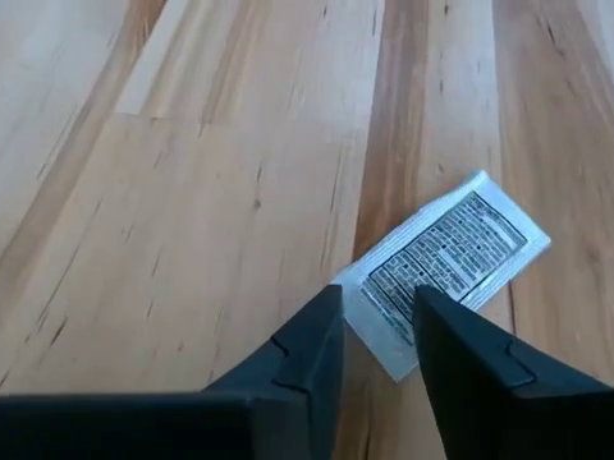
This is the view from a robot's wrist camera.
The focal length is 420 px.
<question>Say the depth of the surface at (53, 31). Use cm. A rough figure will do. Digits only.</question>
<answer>11</answer>
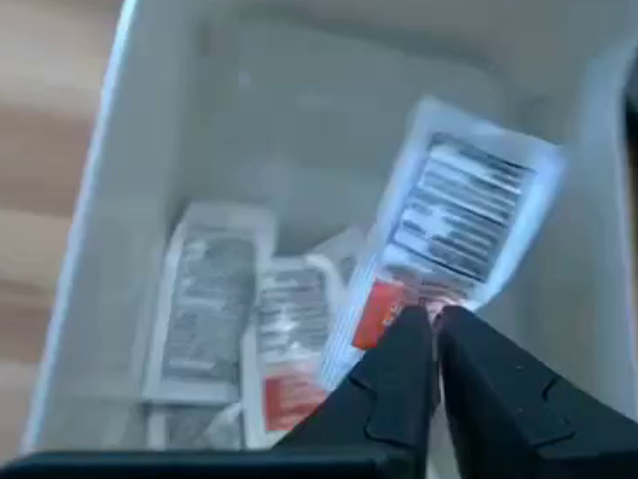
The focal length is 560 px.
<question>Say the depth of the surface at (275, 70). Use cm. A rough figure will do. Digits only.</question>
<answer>21</answer>
